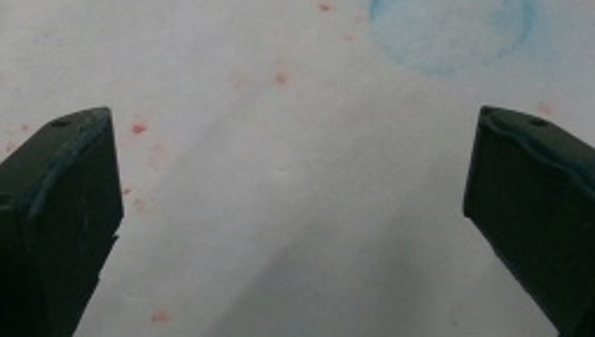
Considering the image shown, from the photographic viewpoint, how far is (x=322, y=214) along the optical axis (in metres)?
0.130

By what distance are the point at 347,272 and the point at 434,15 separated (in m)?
0.082

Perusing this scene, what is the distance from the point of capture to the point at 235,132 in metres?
0.146

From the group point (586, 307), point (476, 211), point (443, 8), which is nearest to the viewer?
point (586, 307)

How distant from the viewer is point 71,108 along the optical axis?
0.532 feet

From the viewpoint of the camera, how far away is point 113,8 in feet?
0.595

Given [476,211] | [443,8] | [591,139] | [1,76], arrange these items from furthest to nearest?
1. [1,76]
2. [443,8]
3. [591,139]
4. [476,211]

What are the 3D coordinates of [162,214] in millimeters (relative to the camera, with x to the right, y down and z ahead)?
(-37, 13, 138)

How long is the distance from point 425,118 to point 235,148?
2.06 inches

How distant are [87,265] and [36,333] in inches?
0.66

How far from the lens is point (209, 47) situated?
0.163m

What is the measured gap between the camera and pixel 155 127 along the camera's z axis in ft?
0.499

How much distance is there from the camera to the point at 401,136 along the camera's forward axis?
136mm

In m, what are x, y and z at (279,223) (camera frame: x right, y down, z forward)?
(-0.005, 0.014, 0.131)

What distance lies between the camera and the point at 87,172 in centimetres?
9.2

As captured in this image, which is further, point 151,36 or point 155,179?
point 151,36

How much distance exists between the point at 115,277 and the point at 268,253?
41 millimetres

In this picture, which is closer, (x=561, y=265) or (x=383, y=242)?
(x=561, y=265)

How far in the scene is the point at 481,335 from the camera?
110mm

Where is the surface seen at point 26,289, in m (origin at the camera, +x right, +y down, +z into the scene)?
(-0.040, 0.018, 0.073)

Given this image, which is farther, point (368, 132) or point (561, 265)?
point (368, 132)

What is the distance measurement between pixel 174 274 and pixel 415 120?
0.075 metres

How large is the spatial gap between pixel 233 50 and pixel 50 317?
0.349 feet
